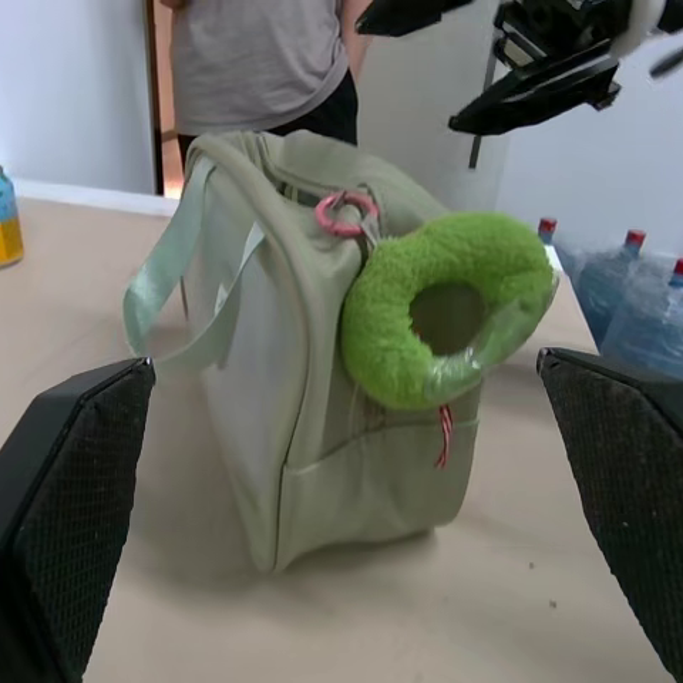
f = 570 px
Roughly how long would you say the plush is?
roughly 83 mm
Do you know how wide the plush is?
roughly 58 mm
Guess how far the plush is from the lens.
roughly 201 mm
